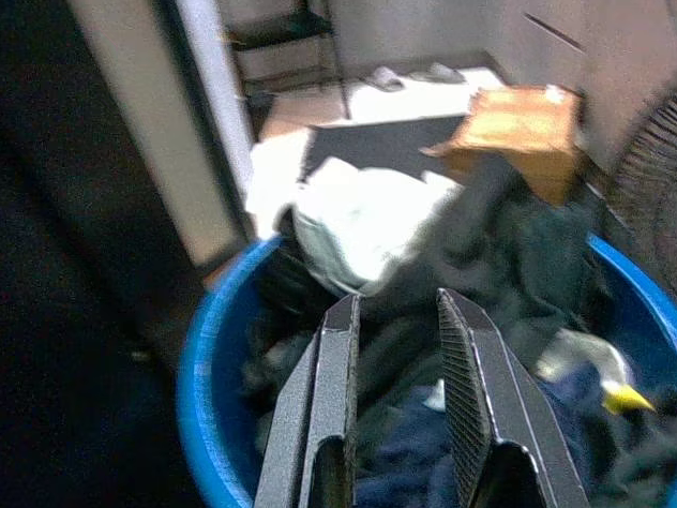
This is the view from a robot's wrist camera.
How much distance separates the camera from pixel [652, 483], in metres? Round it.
0.18 m.
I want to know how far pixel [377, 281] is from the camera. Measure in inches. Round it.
11 in.
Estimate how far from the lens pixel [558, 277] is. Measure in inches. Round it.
11 in.
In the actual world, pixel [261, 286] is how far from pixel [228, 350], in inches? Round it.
2 in.
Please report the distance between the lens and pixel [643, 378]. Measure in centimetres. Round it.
26 cm.
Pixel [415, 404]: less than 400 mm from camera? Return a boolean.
True
